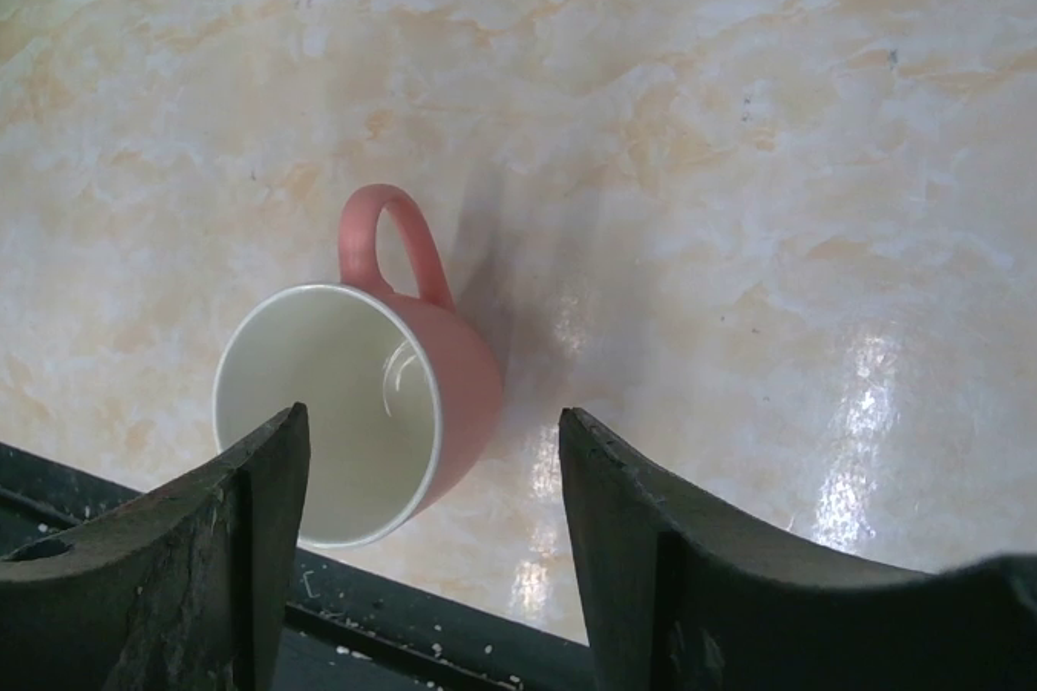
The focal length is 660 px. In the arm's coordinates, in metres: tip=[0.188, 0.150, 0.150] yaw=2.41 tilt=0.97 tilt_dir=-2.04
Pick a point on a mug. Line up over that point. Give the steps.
Mug: at (357, 350)
Going straight down, the gripper lands at: (558, 392)
Offset right in the picture ≈ -0.075 m
Offset up in the picture ≈ 0.017 m
Picture right, in the arm's axes = (cos(yaw), sin(yaw)) = (cos(2.41), sin(2.41)) = (-0.744, 0.668)
Picture up, in the arm's axes = (-sin(yaw), cos(yaw)) = (-0.668, -0.744)
Move = offset right × picture right + offset up × picture up = -0.075 × (-0.744, 0.668) + 0.017 × (-0.668, -0.744) = (0.044, -0.063) m
Goal = tip + move = (0.188, 0.150) + (0.044, -0.063) = (0.232, 0.087) m
Length of the move = √(0.044² + (-0.063)²) = 0.077 m
Already lined up (within 0.02 m)? 0.077 ≥ 0.02, so no
